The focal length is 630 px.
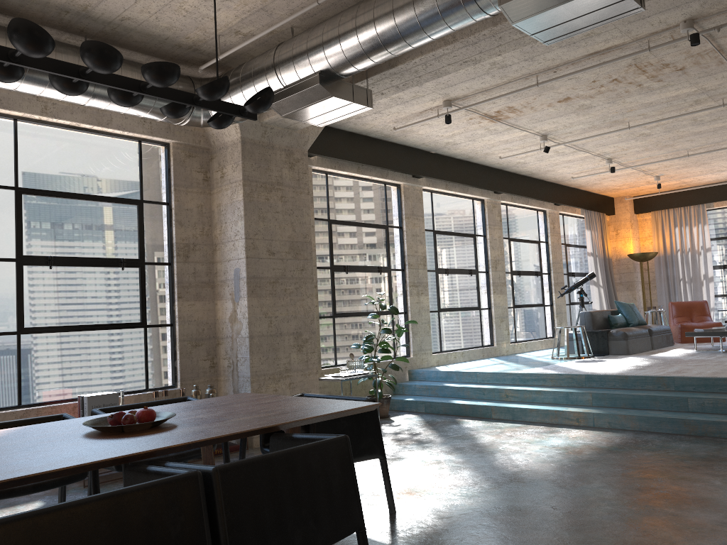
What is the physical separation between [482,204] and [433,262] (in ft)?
6.02

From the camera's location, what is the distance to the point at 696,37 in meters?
5.41

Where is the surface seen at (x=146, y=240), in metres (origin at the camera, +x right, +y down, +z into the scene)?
(-2.17, -0.32, 6.30)

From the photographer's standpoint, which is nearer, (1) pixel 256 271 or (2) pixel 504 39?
(2) pixel 504 39

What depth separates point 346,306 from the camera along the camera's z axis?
8.27m

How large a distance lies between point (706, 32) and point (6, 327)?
257 inches

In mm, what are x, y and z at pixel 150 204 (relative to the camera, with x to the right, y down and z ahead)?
(-2151, -686, 6370)

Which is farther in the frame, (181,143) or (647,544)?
(181,143)

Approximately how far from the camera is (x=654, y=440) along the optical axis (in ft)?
18.5

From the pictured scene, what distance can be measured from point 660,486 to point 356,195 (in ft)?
17.8

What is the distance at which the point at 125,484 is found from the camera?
2547 millimetres

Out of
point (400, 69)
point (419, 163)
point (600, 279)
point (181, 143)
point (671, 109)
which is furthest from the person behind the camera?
point (600, 279)

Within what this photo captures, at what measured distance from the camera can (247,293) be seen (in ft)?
20.8

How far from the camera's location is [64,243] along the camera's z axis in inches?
225

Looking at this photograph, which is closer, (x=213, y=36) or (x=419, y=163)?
(x=213, y=36)

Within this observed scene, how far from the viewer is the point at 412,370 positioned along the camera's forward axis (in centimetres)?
891

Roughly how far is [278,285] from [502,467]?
2957 millimetres

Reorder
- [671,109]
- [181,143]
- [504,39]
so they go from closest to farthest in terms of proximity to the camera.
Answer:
1. [504,39]
2. [181,143]
3. [671,109]

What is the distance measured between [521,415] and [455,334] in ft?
10.2

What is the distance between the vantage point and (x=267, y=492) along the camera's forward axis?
2.39 metres

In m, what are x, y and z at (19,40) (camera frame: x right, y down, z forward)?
(-1.49, -1.00, 2.72)

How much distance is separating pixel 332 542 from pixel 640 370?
5.81 metres

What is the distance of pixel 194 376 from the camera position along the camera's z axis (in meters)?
6.48
